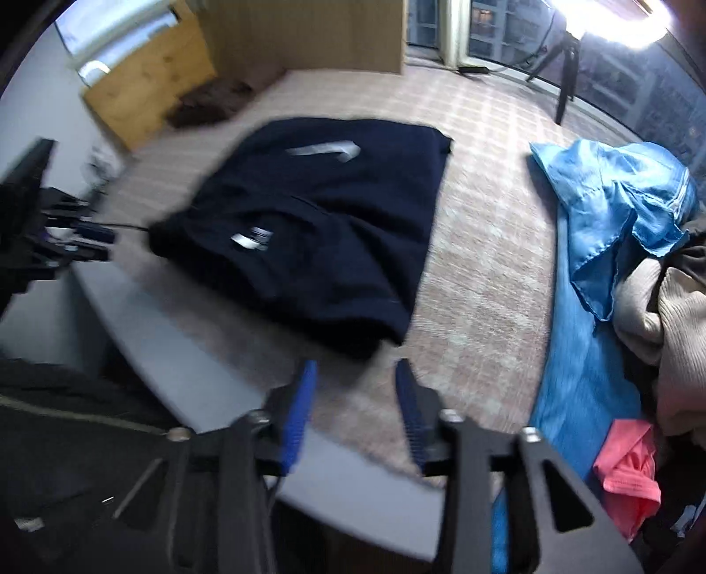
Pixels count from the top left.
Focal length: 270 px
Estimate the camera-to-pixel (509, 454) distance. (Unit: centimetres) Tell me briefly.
The range from the camera to pixel (509, 454) is 6.2 cm.
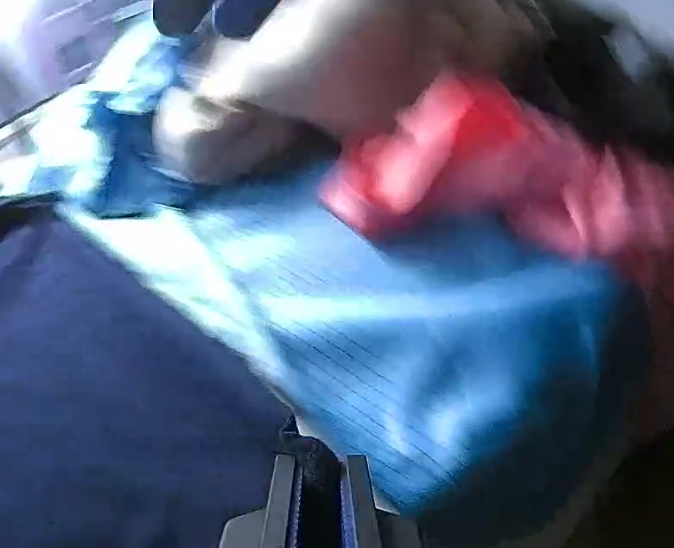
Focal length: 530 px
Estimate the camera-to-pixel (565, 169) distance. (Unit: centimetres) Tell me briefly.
The range from the camera to pixel (565, 169) is 21.3 cm.
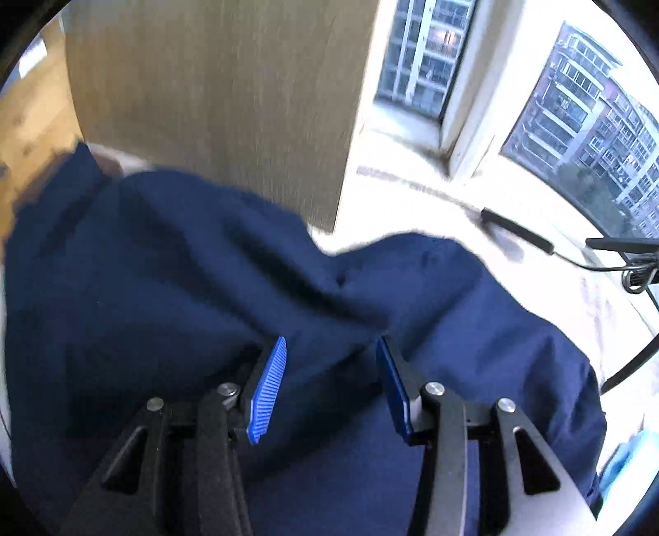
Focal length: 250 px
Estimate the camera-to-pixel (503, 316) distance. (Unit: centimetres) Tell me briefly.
The range from the camera to pixel (503, 316) is 14.2 cm.
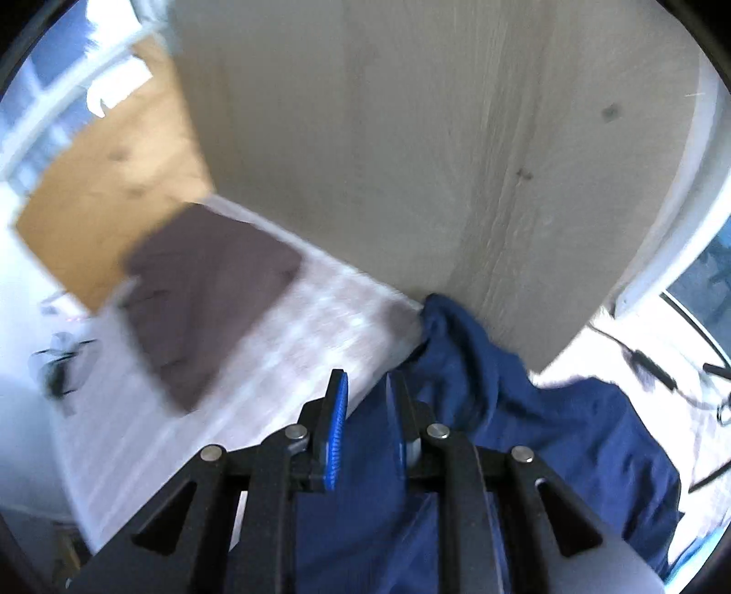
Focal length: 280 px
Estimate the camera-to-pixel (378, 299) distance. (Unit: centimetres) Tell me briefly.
The range from the camera to pixel (378, 299) is 27.1 cm.
